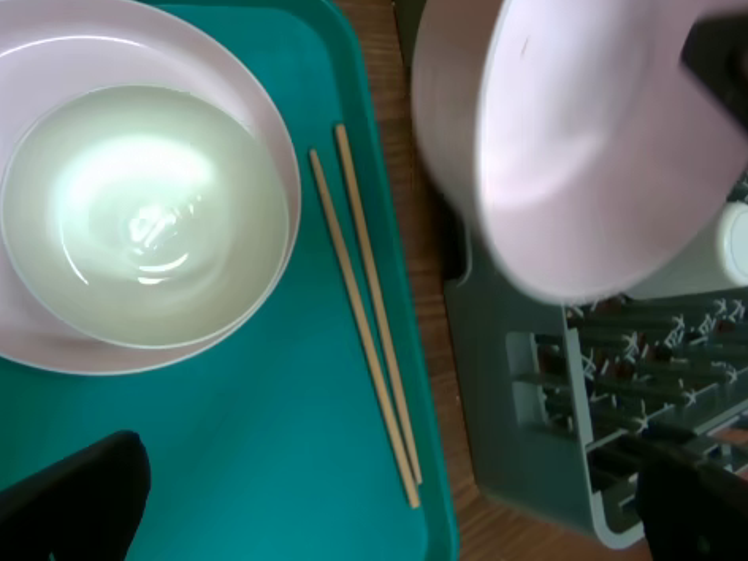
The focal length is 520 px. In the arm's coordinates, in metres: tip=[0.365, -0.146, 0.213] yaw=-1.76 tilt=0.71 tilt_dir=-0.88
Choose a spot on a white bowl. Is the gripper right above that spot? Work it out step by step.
White bowl: pixel (145, 206)
Spot straight below the gripper: (203, 361)
Gap right in the image ≈ -0.032 m
Gap up in the image ≈ 0.081 m
Image right, in the arm's axes = (cos(yaw), sin(yaw)) = (cos(-1.76), sin(-1.76)) = (-0.188, -0.982)
Image up, in the arm's axes = (-sin(yaw), cos(yaw)) = (0.982, -0.188)
Move = gap right × image right + gap up × image up = -0.032 × (-0.188, -0.982) + 0.081 × (0.982, -0.188) = (0.086, 0.016) m
Goal = tip + move = (0.365, -0.146) + (0.086, 0.016) = (0.451, -0.130) m
Distance to move = √(0.086² + 0.016²) = 0.087 m
Lined up (within 0.02 m)? 0.087 ≥ 0.02, so no
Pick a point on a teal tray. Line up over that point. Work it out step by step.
Teal tray: pixel (257, 420)
Spot straight below the gripper: (203, 361)
Gap right in the image ≈ 0.031 m
Gap up in the image ≈ -0.035 m
Image right, in the arm's axes = (cos(yaw), sin(yaw)) = (cos(-1.76), sin(-1.76)) = (-0.188, -0.982)
Image up, in the arm's axes = (-sin(yaw), cos(yaw)) = (0.982, -0.188)
Move = gap right × image right + gap up × image up = 0.031 × (-0.188, -0.982) + (-0.035) × (0.982, -0.188) = (-0.040, -0.024) m
Goal = tip + move = (0.365, -0.146) + (-0.040, -0.024) = (0.325, -0.170) m
Distance to move = √((-0.040)² + (-0.024)²) = 0.047 m
Lined up before moving (within 0.02 m)? 0.047 ≥ 0.02, so no
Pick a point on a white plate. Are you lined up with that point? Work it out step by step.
White plate: pixel (32, 48)
Spot straight below the gripper: (203, 361)
Gap right in the image ≈ -0.084 m
Gap up in the image ≈ 0.152 m
Image right, in the arm's axes = (cos(yaw), sin(yaw)) = (cos(-1.76), sin(-1.76)) = (-0.188, -0.982)
Image up, in the arm's axes = (-sin(yaw), cos(yaw)) = (0.982, -0.188)
Move = gap right × image right + gap up × image up = -0.084 × (-0.188, -0.982) + 0.152 × (0.982, -0.188) = (0.165, 0.054) m
Goal = tip + move = (0.365, -0.146) + (0.165, 0.054) = (0.530, -0.092) m
Distance to move = √(0.165² + 0.054²) = 0.174 m
Lined up (within 0.02 m)? 0.174 ≥ 0.02, so no
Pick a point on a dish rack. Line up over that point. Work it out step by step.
Dish rack: pixel (707, 371)
Spot straight below the gripper: (203, 361)
Gap right in the image ≈ 0.356 m
Gap up in the image ≈ -0.015 m
Image right, in the arm's axes = (cos(yaw), sin(yaw)) = (cos(-1.76), sin(-1.76)) = (-0.188, -0.982)
Image up, in the arm's axes = (-sin(yaw), cos(yaw)) = (0.982, -0.188)
Move = gap right × image right + gap up × image up = 0.356 × (-0.188, -0.982) + (-0.015) × (0.982, -0.188) = (-0.082, -0.347) m
Goal = tip + move = (0.365, -0.146) + (-0.082, -0.347) = (0.283, -0.493) m
Distance to move = √((-0.082)² + (-0.347)²) = 0.357 m
Lined up before moving (within 0.02 m)? 0.357 ≥ 0.02, so no
